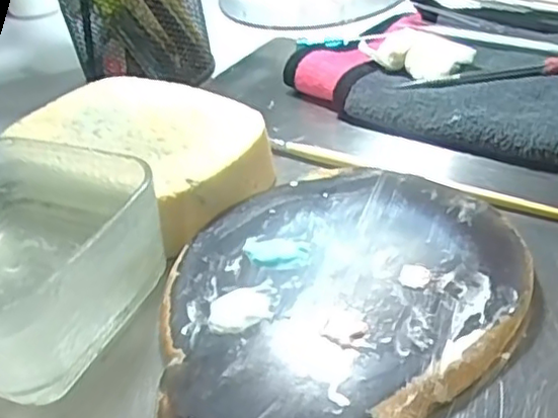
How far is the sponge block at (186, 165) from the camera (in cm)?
31.5
